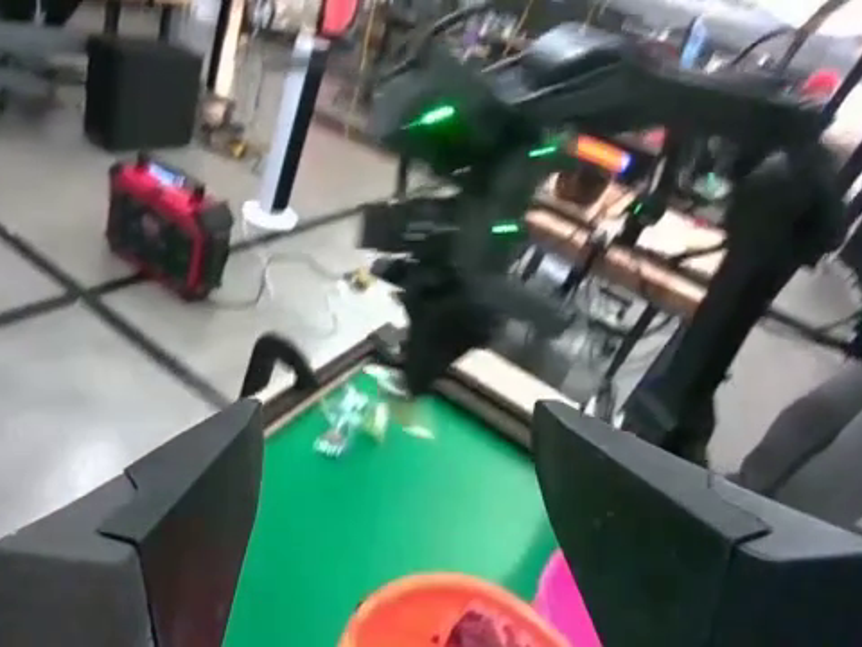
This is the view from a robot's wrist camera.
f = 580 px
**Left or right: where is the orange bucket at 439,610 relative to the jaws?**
Right

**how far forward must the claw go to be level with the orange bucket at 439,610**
Approx. 197 mm

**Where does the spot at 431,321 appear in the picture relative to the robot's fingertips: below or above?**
Above

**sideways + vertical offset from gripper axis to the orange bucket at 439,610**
Right 46 mm, down 247 mm

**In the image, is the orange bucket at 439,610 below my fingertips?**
Yes

